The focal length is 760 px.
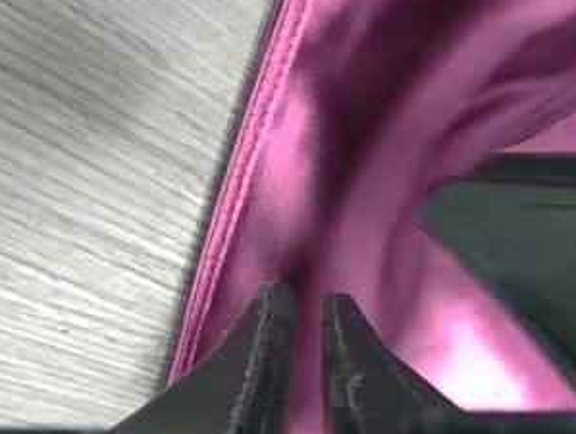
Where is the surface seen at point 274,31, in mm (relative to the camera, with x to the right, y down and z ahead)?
(-3, -46, 187)

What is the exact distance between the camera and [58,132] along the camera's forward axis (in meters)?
0.17

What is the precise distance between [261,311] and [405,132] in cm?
10.4

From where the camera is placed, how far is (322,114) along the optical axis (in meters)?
0.20

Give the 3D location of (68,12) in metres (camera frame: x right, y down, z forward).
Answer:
(-0.047, -0.044, 0.165)

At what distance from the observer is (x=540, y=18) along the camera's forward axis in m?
0.22

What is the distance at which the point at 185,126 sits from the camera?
0.19 meters

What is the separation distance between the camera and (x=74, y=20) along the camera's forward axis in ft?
0.55

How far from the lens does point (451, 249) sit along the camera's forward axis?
0.567 feet

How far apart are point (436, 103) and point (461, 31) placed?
21 millimetres

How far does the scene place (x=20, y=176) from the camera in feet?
0.58

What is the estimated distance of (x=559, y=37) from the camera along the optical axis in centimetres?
22.8

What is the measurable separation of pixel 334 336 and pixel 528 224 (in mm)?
68

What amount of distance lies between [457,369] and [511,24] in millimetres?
118

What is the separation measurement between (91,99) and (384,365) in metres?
0.10

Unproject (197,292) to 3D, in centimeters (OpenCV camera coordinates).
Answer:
(-2.5, 2.1, 20.9)

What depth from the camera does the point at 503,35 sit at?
217mm

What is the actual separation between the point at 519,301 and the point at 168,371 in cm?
10.2
